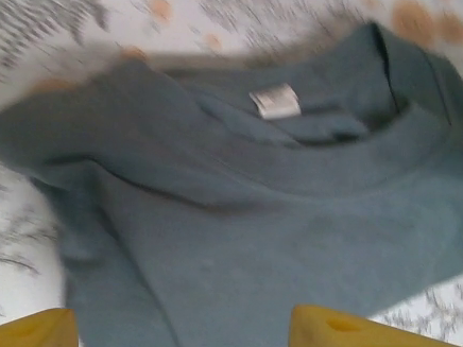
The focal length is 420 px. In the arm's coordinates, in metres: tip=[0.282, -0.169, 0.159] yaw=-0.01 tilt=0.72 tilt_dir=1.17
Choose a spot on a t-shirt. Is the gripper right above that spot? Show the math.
T-shirt: pixel (222, 198)
Spot straight below the gripper: (113, 293)
Gap right in the image ≈ 0.050 m
Gap up in the image ≈ 0.043 m
Image right, in the arm's axes = (cos(yaw), sin(yaw)) = (cos(-0.01), sin(-0.01)) = (1.000, -0.010)
Image up, in the arm's axes = (-sin(yaw), cos(yaw)) = (0.010, 1.000)
Move = gap right * image right + gap up * image up = 0.050 * (1.000, -0.010) + 0.043 * (0.010, 1.000) = (0.050, 0.042) m
Target = tip + move = (0.282, -0.169) + (0.050, 0.042) = (0.332, -0.127) m
Distance to move = sqrt(0.050^2 + 0.042^2) = 0.065 m
Lined up (within 0.02 m)? 0.065 >= 0.02, so no
